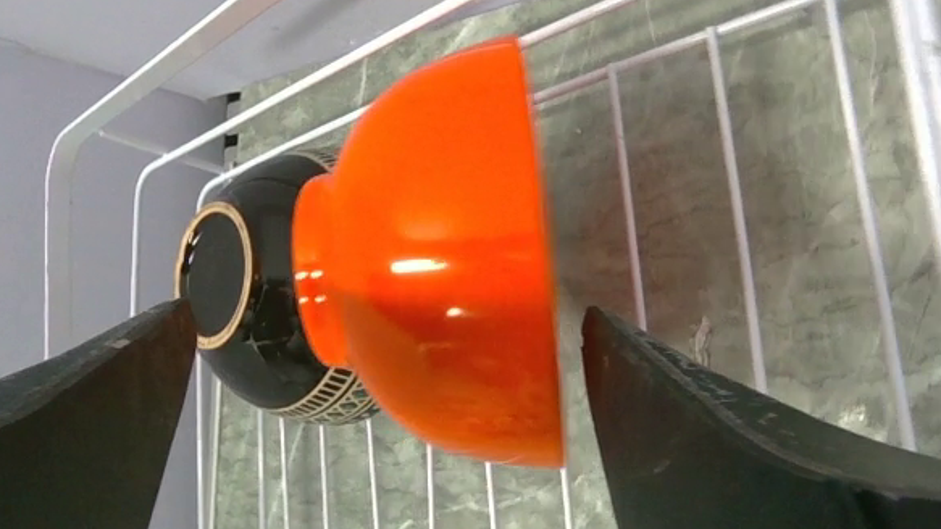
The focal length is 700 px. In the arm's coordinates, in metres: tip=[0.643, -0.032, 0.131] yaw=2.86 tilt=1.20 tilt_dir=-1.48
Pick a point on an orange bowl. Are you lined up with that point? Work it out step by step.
Orange bowl: at (428, 252)
Spot straight below the gripper: (387, 319)
Gap right in the picture: about 0.019 m
Gap up in the picture: about 0.012 m
Picture right, in the arm's axes = (cos(yaw), sin(yaw)) = (cos(2.86), sin(2.86)) = (-0.961, 0.278)
Picture up, in the arm's axes = (-sin(yaw), cos(yaw)) = (-0.278, -0.961)
Move = gap right * picture right + gap up * picture up = 0.019 * (-0.961, 0.278) + 0.012 * (-0.278, -0.961) = (-0.022, -0.006) m
Target = tip + move = (0.643, -0.032) + (-0.022, -0.006) = (0.621, -0.038) m
Distance to move = sqrt((-0.022)^2 + (-0.006)^2) = 0.023 m
Lined up (within 0.02 m)? 0.023 >= 0.02, so no
